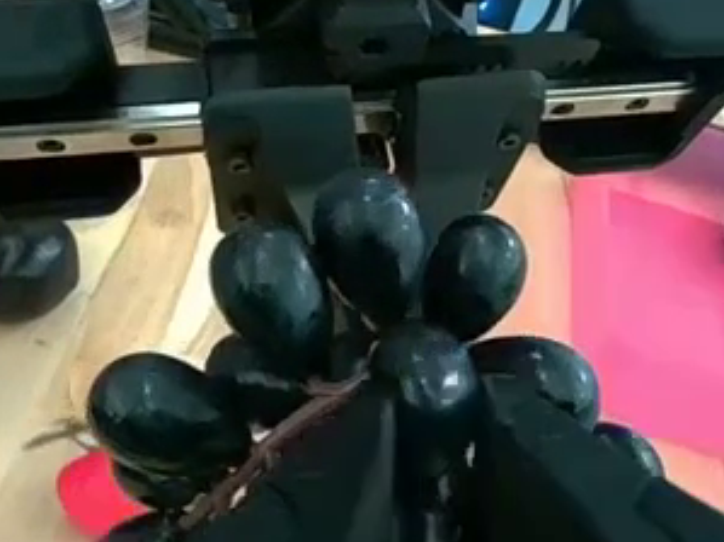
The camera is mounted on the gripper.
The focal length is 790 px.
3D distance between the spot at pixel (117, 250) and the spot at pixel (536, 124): 32.2 cm
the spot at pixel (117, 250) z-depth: 44.1 cm
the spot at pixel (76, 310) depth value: 40.3 cm
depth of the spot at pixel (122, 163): 20.3 cm
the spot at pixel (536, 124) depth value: 17.1 cm
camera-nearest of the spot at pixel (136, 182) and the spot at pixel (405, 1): the spot at pixel (405, 1)
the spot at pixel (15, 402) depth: 35.7 cm
